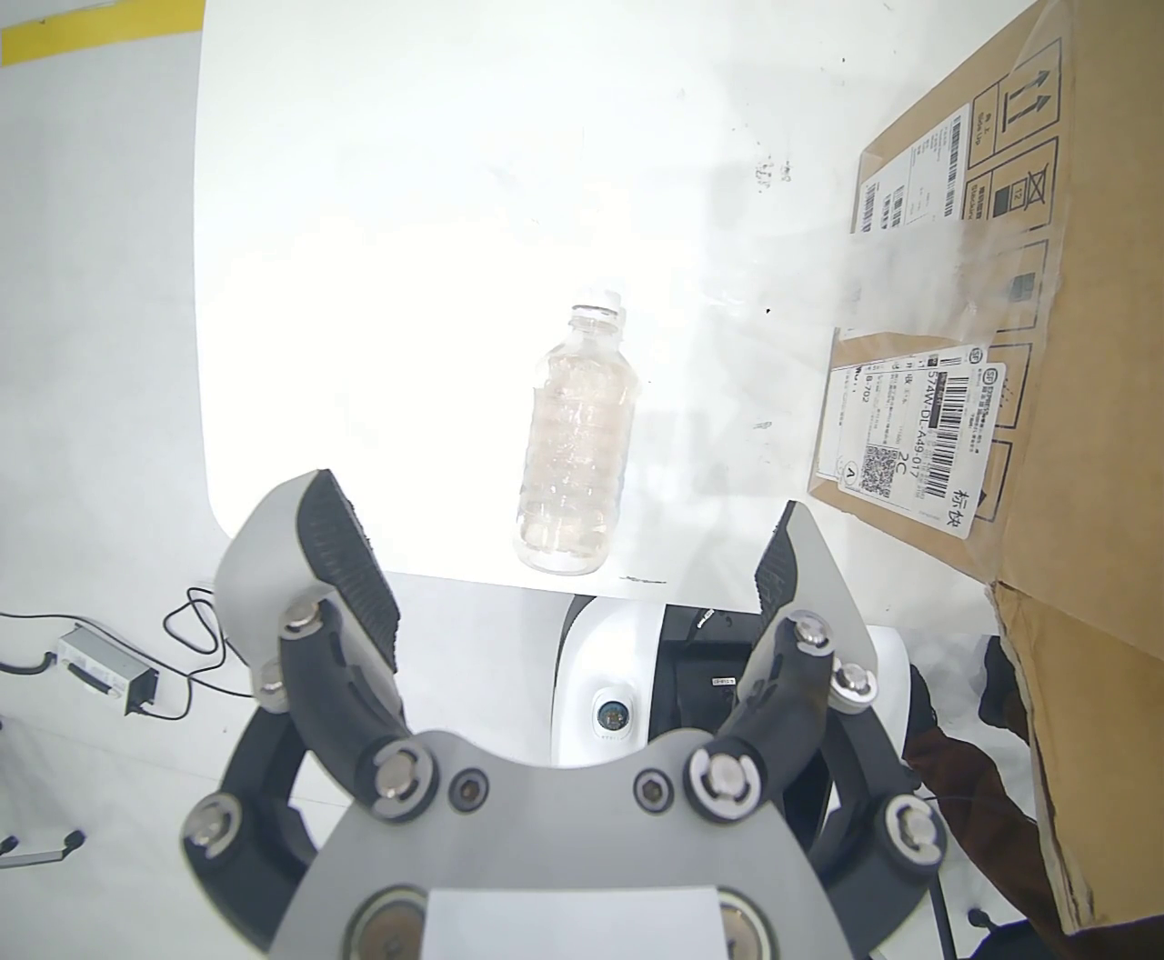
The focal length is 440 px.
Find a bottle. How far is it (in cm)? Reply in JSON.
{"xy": [584, 385], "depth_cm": 26.1}
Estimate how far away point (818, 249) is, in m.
0.286
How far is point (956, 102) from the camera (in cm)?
18.3
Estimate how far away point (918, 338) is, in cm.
20.7
